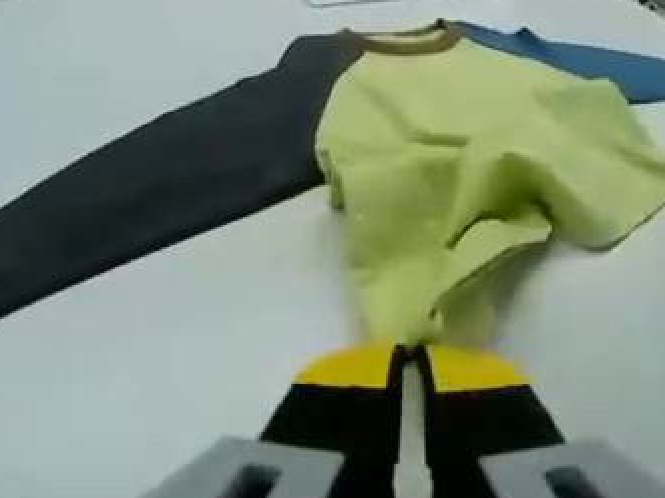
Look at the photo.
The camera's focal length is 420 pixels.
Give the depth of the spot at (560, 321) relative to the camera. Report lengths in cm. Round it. Around 20 centimetres.
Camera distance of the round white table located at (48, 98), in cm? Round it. Around 34 centimetres.
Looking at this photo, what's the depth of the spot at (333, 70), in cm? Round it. Around 35 centimetres.
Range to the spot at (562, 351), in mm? Around 190 millimetres.
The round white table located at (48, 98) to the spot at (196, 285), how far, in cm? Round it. Around 29 centimetres.
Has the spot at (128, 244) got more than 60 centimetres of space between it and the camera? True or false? False.
